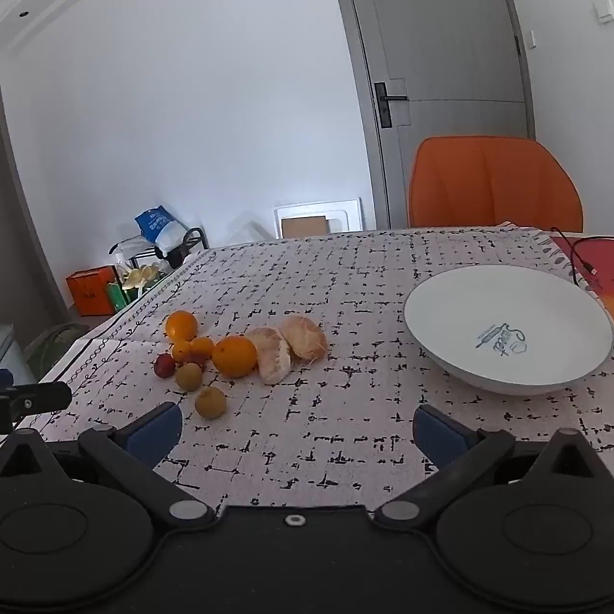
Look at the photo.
<question>Is the brown fruit at column 211, row 401 or the small orange at column 235, row 357 longer in real life?</question>
<answer>small orange</answer>
<question>is the brown fruit at column 211, row 401 left or right of the white plate at column 517, row 330 in this picture?</question>
<answer>left</answer>
<question>To bring the white plate at column 517, row 330 to the small orange at column 235, row 357, should the robot move it toward the left or the right side of the image?</question>
<answer>left</answer>
